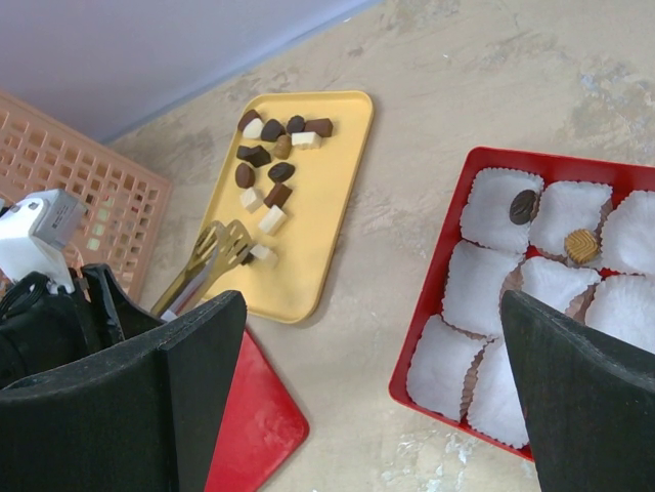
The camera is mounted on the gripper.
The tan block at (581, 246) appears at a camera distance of 14.6 in.
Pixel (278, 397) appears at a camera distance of 19.7 in.
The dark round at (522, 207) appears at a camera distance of 16.1 in.
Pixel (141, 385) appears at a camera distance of 3.5 in.
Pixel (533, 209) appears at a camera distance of 16.0 in.
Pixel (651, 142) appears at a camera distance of 15.1 in.
